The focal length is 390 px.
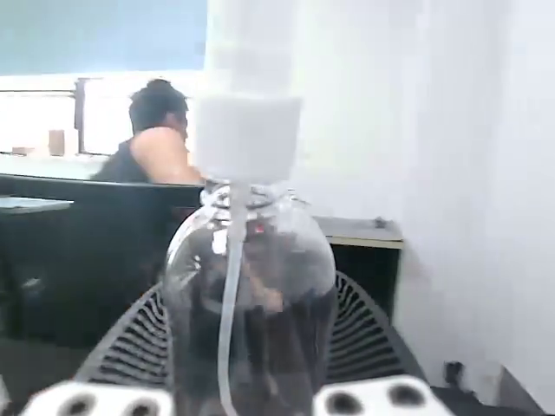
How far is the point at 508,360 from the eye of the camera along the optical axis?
1301 mm

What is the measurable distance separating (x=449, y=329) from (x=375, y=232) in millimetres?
537

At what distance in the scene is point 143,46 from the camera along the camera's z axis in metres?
2.584

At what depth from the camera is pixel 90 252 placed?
2.088ft

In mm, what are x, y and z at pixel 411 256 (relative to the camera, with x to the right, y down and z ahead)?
(717, 267, 2028)

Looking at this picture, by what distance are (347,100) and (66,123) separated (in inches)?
76.73

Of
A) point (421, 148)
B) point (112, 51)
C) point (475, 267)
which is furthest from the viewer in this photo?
point (112, 51)

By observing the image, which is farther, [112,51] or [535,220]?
[112,51]

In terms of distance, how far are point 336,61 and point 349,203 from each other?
2.702ft

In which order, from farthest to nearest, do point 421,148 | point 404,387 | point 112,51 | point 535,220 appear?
point 112,51 > point 421,148 > point 535,220 > point 404,387

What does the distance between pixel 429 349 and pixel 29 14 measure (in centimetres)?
329.7

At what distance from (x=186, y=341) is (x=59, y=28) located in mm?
3234

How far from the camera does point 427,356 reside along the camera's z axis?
1893 mm

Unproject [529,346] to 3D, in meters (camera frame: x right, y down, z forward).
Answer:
(0.766, 0.423, 1.169)

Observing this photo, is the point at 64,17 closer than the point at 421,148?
No

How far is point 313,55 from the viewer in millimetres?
2290

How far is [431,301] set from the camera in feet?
6.125

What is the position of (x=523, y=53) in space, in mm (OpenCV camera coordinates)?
(822, -494, 1285)

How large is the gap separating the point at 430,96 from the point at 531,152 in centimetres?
85.2

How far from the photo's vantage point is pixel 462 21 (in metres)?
1.705

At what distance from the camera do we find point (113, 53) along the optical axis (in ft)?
8.665

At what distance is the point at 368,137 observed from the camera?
224.4cm
